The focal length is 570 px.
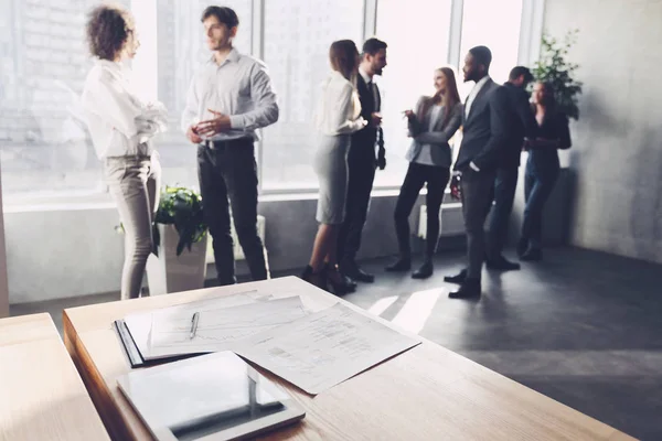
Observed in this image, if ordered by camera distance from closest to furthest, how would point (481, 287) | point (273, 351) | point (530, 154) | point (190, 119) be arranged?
point (273, 351) < point (190, 119) < point (481, 287) < point (530, 154)

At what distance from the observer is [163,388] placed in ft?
2.84

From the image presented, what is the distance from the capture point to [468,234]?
354cm

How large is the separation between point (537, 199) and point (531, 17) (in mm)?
2093

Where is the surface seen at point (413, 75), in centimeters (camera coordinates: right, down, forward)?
(72, -126, 493)

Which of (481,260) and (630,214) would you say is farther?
(630,214)

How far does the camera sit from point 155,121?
2.70 m

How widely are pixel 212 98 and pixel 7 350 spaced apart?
7.15 feet

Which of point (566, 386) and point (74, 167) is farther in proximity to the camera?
point (74, 167)

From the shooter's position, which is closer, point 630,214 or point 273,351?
point 273,351

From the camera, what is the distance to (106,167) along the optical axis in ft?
8.77

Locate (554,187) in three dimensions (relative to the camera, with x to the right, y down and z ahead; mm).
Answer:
(2113, -308, 5355)

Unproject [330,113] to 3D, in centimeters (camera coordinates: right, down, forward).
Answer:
(0, -62, 328)

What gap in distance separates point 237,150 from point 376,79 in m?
2.23

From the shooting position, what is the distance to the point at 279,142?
13.8 ft

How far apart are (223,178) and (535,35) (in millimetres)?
4110

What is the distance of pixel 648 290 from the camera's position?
4082 mm

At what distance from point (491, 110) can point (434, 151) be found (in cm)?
65

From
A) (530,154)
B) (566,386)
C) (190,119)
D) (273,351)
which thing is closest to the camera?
(273,351)

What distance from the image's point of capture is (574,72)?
5426 millimetres

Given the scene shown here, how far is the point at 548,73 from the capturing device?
505 cm

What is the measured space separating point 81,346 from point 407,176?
3250 mm

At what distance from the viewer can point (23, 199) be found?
3242 mm
